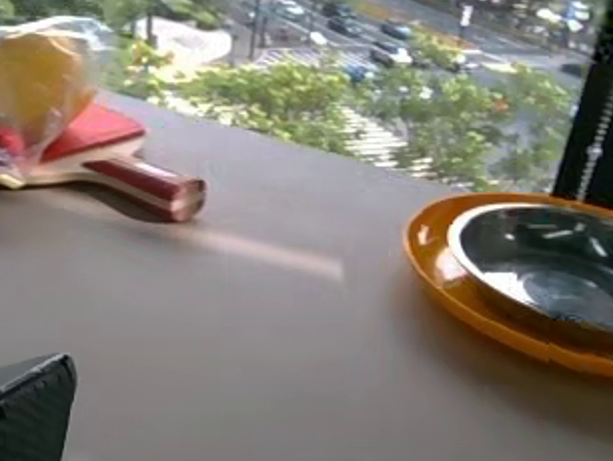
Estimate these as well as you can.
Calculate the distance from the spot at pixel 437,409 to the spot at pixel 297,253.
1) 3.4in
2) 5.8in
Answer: 2)
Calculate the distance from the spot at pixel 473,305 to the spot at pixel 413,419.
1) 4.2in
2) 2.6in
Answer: 1)
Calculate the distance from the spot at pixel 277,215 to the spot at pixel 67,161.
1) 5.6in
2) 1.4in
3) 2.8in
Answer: 1)
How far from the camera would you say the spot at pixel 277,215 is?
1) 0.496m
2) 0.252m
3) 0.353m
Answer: 1)
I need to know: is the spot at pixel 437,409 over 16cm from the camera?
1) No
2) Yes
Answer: 2)
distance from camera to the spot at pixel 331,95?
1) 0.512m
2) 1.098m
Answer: 2)
